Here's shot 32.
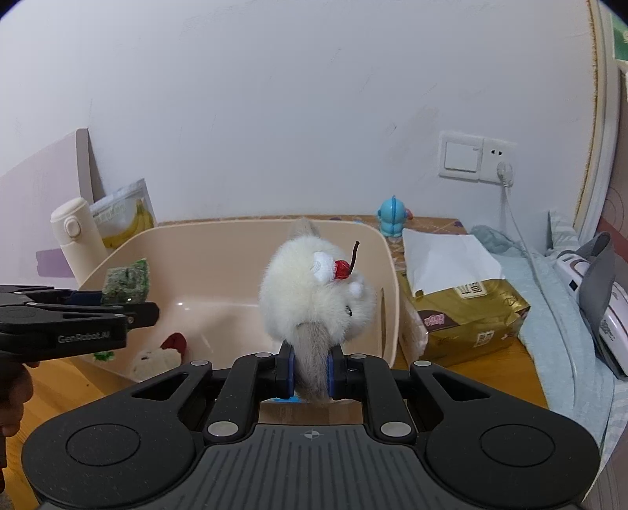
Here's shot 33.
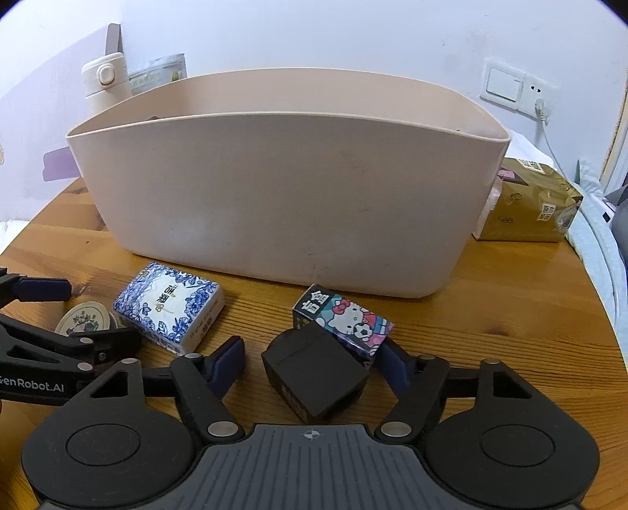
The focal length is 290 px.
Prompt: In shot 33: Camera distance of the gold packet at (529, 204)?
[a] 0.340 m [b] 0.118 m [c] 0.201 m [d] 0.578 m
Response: c

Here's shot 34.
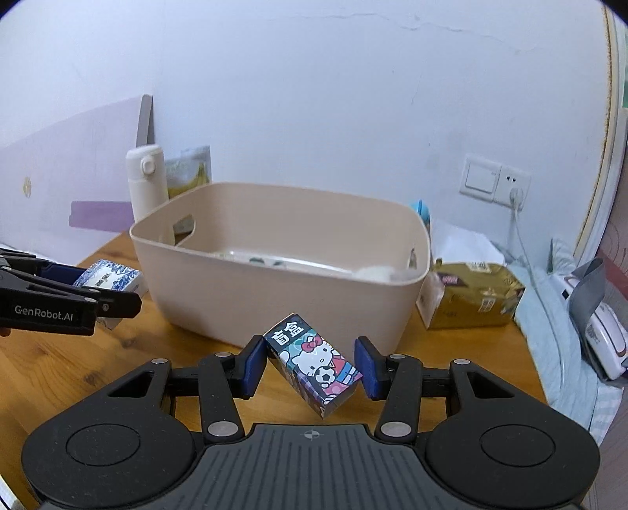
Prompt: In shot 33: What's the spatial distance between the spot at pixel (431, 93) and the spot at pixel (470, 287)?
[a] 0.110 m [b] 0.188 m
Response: b

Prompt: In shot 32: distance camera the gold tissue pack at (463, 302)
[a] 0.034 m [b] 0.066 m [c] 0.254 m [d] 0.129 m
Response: c

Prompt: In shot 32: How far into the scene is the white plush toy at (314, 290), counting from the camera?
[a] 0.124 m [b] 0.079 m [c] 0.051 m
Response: a

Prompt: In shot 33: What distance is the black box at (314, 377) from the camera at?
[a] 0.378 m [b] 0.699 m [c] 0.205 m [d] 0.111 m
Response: d

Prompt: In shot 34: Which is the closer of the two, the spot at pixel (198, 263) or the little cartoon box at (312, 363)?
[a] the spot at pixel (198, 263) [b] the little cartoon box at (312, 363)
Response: b

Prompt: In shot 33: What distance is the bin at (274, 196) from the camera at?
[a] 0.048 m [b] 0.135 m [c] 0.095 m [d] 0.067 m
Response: b

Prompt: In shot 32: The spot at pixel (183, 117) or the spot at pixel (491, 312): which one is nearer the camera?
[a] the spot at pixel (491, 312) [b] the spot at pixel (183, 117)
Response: a

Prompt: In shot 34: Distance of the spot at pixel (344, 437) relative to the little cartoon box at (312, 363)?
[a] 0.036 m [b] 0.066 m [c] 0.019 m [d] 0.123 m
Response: b

